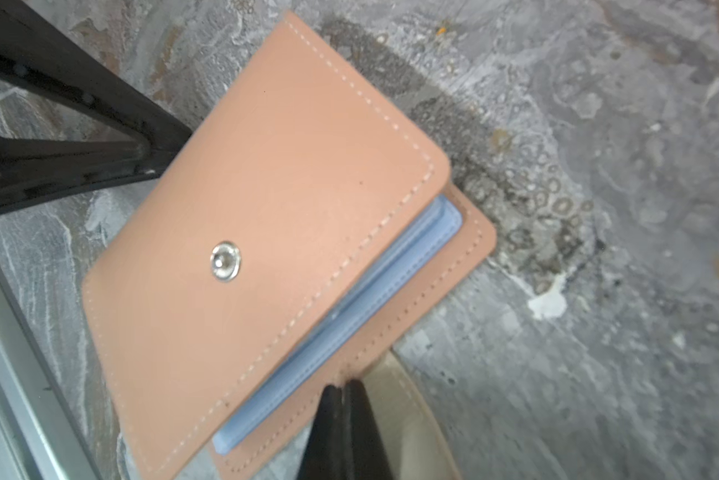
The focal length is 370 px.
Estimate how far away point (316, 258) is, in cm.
8.0
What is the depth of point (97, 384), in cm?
13.8
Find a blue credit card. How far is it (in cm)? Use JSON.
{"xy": [439, 221], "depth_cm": 8.8}
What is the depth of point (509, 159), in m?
0.096
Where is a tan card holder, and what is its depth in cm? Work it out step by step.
Position in the image: (306, 173)
Opposite edges: (120, 418), (404, 115)
Apparent size = √((404 - 120)² + (418 - 115)²) = 415 px
True size ≈ 10.4 cm
Depth = focal length · true size / apparent size = 370 · 10.4 / 415 = 9.3 cm
